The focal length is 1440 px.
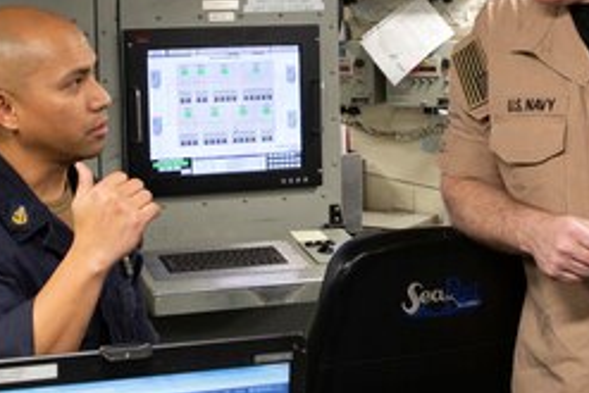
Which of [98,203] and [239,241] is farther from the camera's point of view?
[239,241]

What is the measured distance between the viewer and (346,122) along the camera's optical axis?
8.46 m

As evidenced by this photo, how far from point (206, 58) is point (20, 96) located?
2087 mm

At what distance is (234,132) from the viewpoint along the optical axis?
4.46 metres

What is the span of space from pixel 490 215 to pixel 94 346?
778 millimetres

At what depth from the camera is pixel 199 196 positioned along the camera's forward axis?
4.48 m

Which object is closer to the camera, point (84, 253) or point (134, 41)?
point (84, 253)

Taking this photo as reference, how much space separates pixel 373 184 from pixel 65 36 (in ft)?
20.1

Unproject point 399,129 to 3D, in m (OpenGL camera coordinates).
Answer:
(0.60, 0.38, -8.30)

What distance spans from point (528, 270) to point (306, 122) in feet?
6.63

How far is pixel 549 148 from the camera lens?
2665 mm

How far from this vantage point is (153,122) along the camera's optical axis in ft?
14.3

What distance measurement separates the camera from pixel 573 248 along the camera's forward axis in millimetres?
2456

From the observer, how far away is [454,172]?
2856 mm

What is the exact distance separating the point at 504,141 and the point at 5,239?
1.00 m

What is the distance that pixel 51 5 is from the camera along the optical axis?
14.0ft

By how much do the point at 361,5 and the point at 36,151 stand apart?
5.57 m

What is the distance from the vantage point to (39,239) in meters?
2.25

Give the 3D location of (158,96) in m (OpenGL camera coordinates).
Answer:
(-0.41, 0.30, -4.35)

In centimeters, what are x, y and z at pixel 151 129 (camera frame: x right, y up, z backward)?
(-43, 20, -436)

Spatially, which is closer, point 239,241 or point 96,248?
point 96,248
